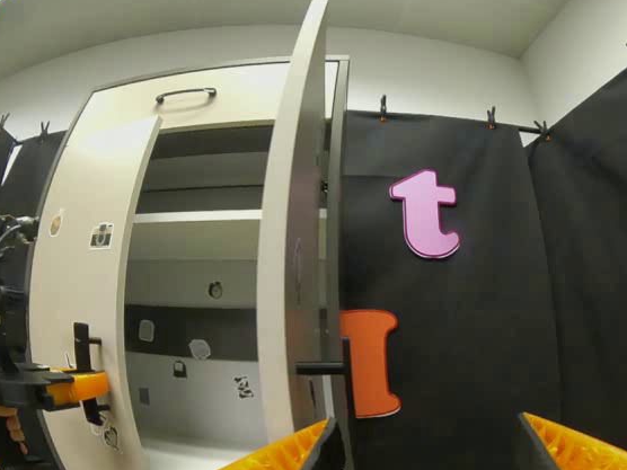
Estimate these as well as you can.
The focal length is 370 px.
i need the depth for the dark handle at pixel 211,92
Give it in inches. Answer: about 23.3 in
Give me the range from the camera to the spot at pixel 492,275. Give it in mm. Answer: about 1032 mm
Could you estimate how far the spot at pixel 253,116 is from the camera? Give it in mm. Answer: about 573 mm
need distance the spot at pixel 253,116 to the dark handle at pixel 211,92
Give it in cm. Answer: about 11.0 cm
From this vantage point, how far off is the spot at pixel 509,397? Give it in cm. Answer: about 84.9 cm
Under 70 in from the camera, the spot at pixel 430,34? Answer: no
